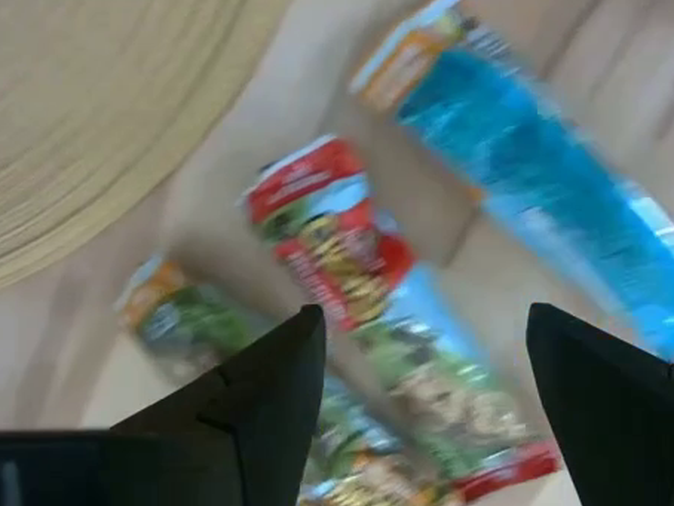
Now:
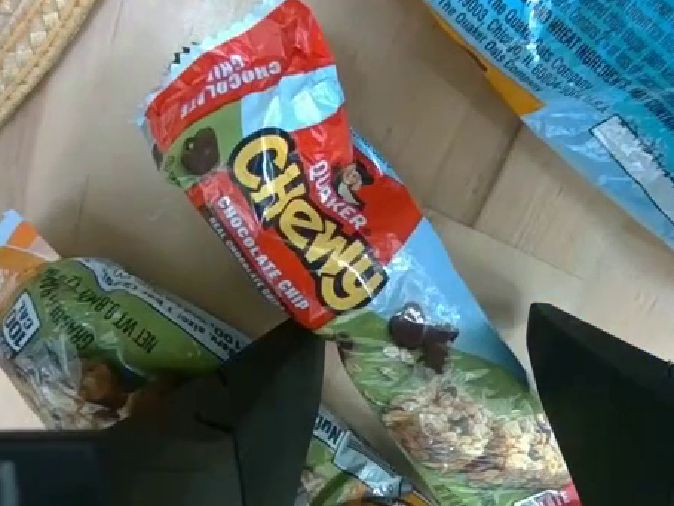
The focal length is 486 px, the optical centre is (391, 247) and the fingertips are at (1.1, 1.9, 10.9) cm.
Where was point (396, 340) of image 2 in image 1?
[399, 340]
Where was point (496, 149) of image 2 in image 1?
[463, 218]
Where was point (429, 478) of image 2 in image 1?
[420, 438]
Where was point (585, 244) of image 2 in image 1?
[523, 278]
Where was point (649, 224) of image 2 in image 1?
[561, 269]
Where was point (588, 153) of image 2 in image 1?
[520, 226]
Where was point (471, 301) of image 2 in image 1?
[450, 314]
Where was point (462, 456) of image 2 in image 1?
[443, 422]
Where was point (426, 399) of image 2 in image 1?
[417, 380]
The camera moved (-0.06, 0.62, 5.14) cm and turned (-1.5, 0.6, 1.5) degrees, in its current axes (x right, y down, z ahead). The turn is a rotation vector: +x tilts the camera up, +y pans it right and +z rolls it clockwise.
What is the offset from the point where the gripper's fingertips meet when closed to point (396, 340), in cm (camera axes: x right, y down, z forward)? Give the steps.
Match in image 1: (399, 340)
Lens distortion: small
Corrected for the turn = (399, 340) rotated by (1.5, -0.6, -1.5) degrees = (396, 327)
Shift in y = 327 − 340 = -13 px
Pixels from centre = 327 − 247 = 80 px
Depth = (focal length × move down − pixels from centre × move ahead) / shift = (486 × 0.62 − 80 × 5.14) / (-13) = (301.32 − 411.2) / (-13) = -109.88 / (-13) = 8.5 cm
Right of the camera = (x − centre x) × depth / focal length = (396 − 391) × 8.5 / 486 = 0.1 cm
Down from the camera = (y − centre y) × depth / focal length = (340 − 247) × 8.5 / 486 = 1.6 cm
From the fingertips = (right, down, depth) − fingertips = (0.1, 1.6, 8.5) − (1.1, 1.9, 10.9) = (-1.0, -0.3, -2.4) cm
Would the fingertips close on that exact spot? maybe
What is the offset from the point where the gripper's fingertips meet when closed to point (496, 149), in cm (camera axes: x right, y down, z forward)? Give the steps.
Match in image 1: (463, 218)
Lens distortion: small
Corrected for the turn = (463, 218) rotated by (1.5, -0.6, -1.5) degrees = (457, 203)
Shift in y = 203 − 149 = 54 px
Pixels from centre = 203 − 247 = -44 px
Depth = (focal length × move down − pixels from centre × move ahead) / shift = (486 × 0.62 − (-44) × 5.14) / 54 = (301.32 − (-226.16)) / 54 = 527.48 / 54 = 9.8 cm
Right of the camera = (x − centre x) × depth / focal length = (496 − 391) × 9.8 / 486 = 2.1 cm
Down from the camera = (y − centre y) × depth / focal length = (149 − 247) × 9.8 / 486 = -2.0 cm
From the fingertips = (right, down, depth) − fingertips = (2.1, -2.0, 9.8) − (1.1, 1.9, 10.9) = (1.0, -3.9, -1.1) cm
Would the fingertips close on that exact spot? no
